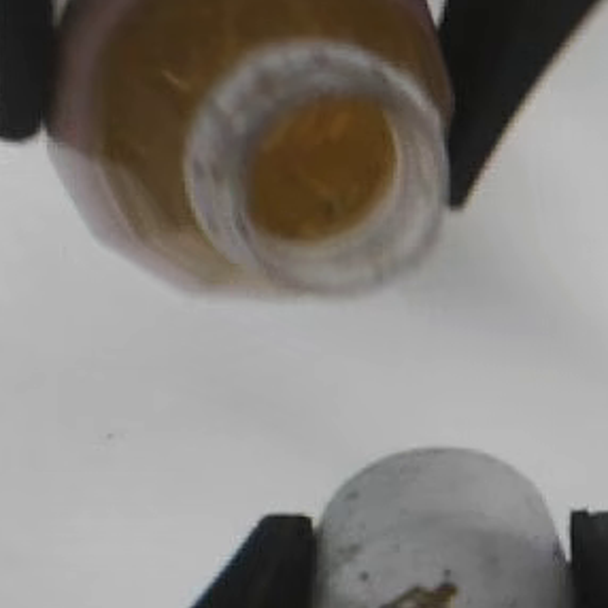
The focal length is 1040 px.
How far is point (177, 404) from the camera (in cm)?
34.7
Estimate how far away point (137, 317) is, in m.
0.332
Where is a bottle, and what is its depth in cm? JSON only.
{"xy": [188, 7], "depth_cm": 13.7}
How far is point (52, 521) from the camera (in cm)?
34.7
